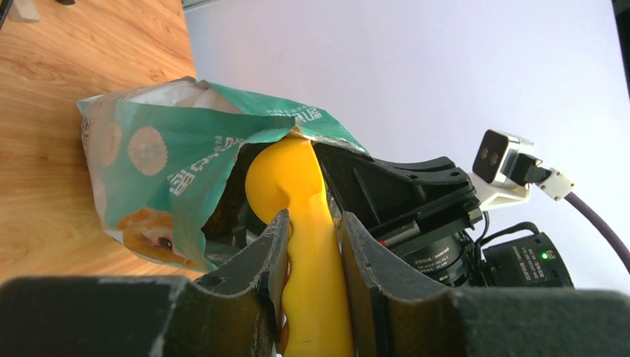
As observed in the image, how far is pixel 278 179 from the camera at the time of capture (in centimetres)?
18.2

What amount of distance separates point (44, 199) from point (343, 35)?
2.182ft

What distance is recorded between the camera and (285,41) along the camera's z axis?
78.9cm

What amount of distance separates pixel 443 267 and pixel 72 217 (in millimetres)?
406

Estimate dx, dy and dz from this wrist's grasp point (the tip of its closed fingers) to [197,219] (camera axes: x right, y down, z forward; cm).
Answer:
(-7.9, 0.7, 6.0)

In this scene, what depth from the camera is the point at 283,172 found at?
0.183 metres

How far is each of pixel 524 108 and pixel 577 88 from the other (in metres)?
0.112

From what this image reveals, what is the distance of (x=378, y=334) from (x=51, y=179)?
430 millimetres

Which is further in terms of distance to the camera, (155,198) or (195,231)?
(155,198)

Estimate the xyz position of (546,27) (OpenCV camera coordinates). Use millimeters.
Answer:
(491, -336, 690)

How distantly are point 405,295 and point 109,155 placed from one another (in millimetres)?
312

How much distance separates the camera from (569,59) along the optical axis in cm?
68.6

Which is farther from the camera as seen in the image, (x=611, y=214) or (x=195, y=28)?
(x=195, y=28)

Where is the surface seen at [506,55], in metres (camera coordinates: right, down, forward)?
(0.413, -0.280, 0.707)

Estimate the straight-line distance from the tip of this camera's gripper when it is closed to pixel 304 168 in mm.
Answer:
42

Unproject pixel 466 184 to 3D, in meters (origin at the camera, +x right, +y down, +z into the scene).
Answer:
(0.109, 0.002, 0.239)

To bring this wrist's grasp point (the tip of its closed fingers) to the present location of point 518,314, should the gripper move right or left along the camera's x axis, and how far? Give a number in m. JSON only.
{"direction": "right", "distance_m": 0.022}

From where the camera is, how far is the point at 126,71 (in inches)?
20.33

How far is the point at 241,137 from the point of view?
230 millimetres

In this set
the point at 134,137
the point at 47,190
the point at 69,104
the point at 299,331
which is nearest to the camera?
the point at 299,331

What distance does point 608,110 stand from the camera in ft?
2.224

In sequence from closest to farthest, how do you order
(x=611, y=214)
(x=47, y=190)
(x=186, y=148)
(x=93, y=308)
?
(x=93, y=308), (x=186, y=148), (x=47, y=190), (x=611, y=214)

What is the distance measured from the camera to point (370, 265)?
8.7 centimetres

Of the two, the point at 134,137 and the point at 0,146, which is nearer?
the point at 134,137

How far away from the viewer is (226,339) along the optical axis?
53 mm

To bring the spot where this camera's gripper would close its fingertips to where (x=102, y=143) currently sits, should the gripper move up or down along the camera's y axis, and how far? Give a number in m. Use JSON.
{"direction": "up", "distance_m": 0.053}

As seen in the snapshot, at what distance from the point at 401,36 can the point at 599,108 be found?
453mm
